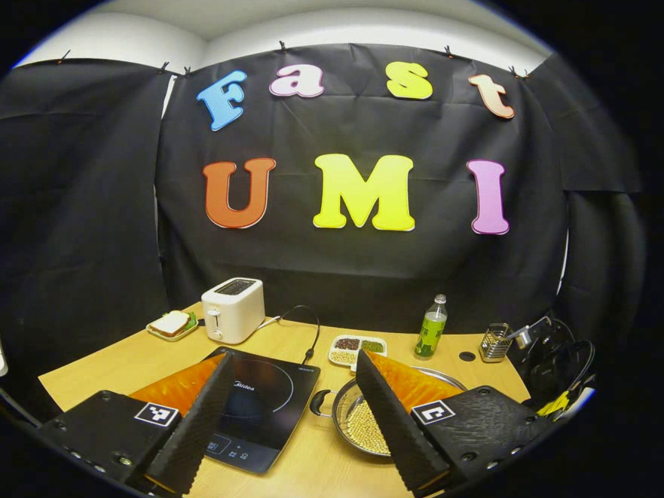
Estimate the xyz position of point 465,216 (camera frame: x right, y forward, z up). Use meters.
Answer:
(0.473, 0.750, 0.128)

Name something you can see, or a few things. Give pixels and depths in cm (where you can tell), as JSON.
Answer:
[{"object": "white toaster", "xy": [232, 319], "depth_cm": 58.7}, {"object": "induction cooktop", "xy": [256, 411], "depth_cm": 30.4}, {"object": "pot", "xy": [357, 426]}]

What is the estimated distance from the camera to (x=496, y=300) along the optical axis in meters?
0.748

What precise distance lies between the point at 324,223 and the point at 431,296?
1.584ft

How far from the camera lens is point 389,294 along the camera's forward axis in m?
0.818

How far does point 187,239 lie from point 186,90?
0.895 m

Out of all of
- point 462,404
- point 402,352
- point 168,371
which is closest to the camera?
point 462,404

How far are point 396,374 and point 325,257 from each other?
0.724 metres

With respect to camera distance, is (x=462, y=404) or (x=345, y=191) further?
(x=345, y=191)

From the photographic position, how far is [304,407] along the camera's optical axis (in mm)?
336

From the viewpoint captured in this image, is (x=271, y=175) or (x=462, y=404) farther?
(x=271, y=175)

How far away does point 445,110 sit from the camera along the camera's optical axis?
70.9cm

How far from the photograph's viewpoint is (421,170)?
764 mm

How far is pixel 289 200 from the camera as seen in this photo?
828 mm

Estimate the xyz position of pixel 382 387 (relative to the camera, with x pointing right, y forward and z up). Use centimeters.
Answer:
(2.8, 10.1, -7.8)

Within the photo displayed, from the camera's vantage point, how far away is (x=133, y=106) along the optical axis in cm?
61.6

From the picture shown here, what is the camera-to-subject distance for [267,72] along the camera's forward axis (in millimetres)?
760

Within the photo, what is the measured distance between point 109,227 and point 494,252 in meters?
1.475
